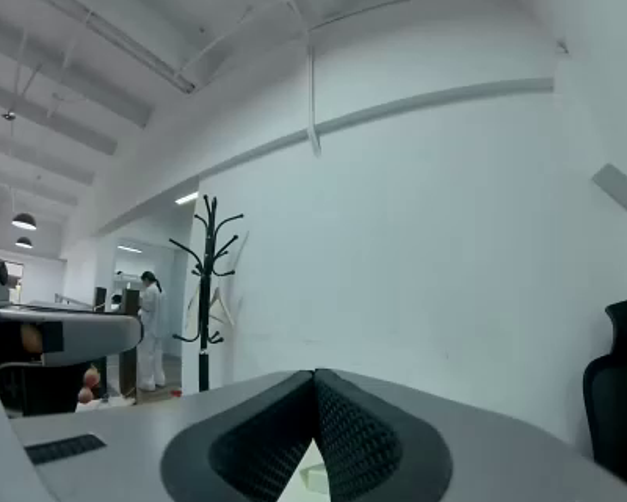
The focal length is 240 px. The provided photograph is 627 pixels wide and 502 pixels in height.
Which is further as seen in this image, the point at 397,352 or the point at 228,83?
the point at 228,83

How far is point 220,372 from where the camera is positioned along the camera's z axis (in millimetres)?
1256

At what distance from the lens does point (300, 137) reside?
1318mm

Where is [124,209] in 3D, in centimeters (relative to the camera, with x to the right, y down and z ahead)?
(-240.3, -54.0, 253.9)

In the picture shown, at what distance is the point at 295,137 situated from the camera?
1324 millimetres

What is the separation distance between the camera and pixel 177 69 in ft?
6.40

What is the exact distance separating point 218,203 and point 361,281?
115.3 centimetres

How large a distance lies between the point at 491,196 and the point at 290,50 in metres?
1.78

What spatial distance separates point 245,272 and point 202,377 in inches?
23.54

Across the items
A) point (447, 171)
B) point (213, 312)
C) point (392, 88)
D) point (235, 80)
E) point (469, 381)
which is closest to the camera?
point (469, 381)

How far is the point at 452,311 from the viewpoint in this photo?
0.79 meters

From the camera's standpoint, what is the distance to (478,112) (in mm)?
874

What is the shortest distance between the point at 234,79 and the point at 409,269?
7.228 feet

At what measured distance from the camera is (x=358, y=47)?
1221mm

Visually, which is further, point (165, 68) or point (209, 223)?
point (165, 68)

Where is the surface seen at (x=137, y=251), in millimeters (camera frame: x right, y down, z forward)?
(-3067, 2, 3579)

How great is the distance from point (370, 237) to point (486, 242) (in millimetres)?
465

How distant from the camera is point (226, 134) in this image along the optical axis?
1.65 metres

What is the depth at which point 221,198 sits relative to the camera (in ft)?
5.19

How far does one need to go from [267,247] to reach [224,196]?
57.8cm

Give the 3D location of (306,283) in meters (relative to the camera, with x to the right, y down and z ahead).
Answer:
(-0.033, 0.151, 1.109)

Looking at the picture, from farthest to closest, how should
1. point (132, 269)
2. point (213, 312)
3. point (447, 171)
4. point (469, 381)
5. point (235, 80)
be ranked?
point (132, 269) → point (235, 80) → point (213, 312) → point (447, 171) → point (469, 381)

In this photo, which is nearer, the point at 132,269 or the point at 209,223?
the point at 209,223
